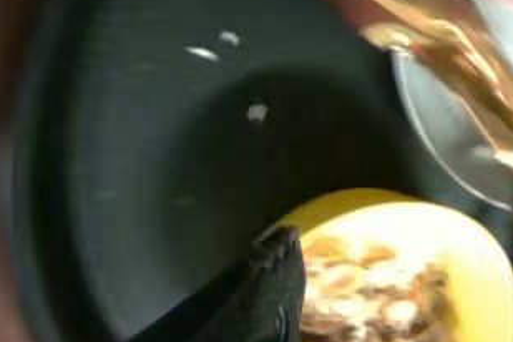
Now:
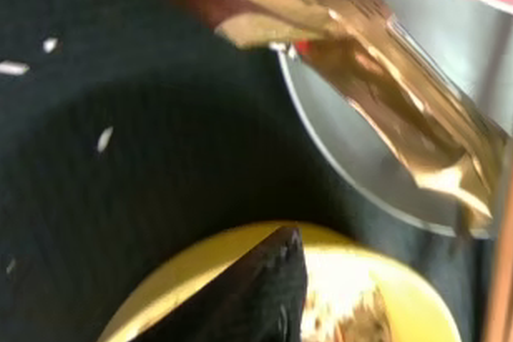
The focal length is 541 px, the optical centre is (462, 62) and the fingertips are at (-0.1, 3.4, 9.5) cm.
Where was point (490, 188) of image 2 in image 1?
out of view
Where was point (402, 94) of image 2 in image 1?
[492, 91]
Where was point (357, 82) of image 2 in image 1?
[458, 80]
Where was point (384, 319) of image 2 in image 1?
[445, 272]
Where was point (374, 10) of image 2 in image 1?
[478, 26]
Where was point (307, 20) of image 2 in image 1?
[428, 30]
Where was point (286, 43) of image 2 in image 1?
[406, 47]
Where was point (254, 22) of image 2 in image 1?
[390, 28]
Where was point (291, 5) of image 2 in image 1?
[419, 18]
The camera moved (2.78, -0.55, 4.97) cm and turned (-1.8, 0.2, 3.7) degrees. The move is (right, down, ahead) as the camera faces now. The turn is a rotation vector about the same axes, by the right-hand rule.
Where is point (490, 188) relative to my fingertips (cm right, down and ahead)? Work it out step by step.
In image 1: out of view, so can't triangulate
Depth: about 16.6 cm
Right of the camera = (x - centre x) * depth / focal length = (490 - 462) * 16.6 / 541 = 0.9 cm
Down from the camera = (y - centre y) * depth / focal length = (188 - 62) * 16.6 / 541 = 3.9 cm
From the fingertips = (right, down, depth) - fingertips = (0.9, 3.9, 16.6) - (-0.1, 3.4, 9.5) = (1.0, 0.5, 7.1) cm
Between the fingers? no
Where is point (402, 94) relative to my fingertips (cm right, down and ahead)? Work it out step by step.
In image 1: (492, 91)
Lens distortion: small
Without the rotation = (492, 91) rotated by (1.8, -0.2, -3.7) degrees = (491, 72)
Parallax in x = 491 - 402 = 89 px
Pixels from centre = 491 - 462 = 29 px
Depth = (focal length * move right - pixels from centre * move ahead) / parallax = (541 * 2.78 - 29 * 4.97) / 89 = (1503.98 - 144.13) / 89 = 1359.85 / 89 = 15.3 cm
Right of the camera = (x - centre x) * depth / focal length = (402 - 462) * 15.3 / 541 = -1.7 cm
Down from the camera = (y - centre y) * depth / focal length = (94 - 62) * 15.3 / 541 = 0.9 cm
From the fingertips = (right, down, depth) - fingertips = (-1.7, 0.9, 15.3) - (-0.1, 3.4, 9.5) = (-1.6, -2.5, 5.8) cm
Between the fingers? no
